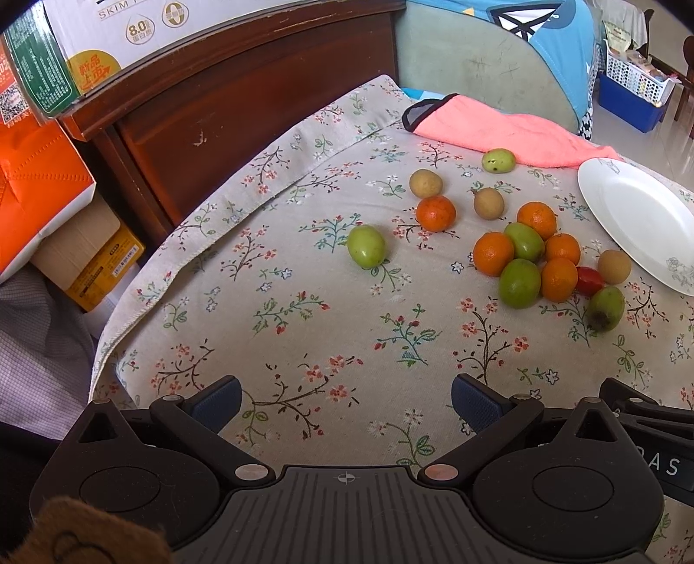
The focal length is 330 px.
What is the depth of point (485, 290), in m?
0.216
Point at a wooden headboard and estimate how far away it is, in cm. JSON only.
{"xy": [172, 128], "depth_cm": 23.3}
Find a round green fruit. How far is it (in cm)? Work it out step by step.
Pixel: (365, 241)
Edge pixels: (356, 226), (376, 266)
Size in the image = √((376 − 356)² + (266 − 226)²) = 45 px
Physical size ≈ 3.3 cm
Depth = focal length × physical size / size in the image = 330 × 3.3 / 45 = 24.2 cm
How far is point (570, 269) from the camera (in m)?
0.182
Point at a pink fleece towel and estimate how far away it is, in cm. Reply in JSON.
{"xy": [459, 120], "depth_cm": 31.8}
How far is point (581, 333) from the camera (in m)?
0.184
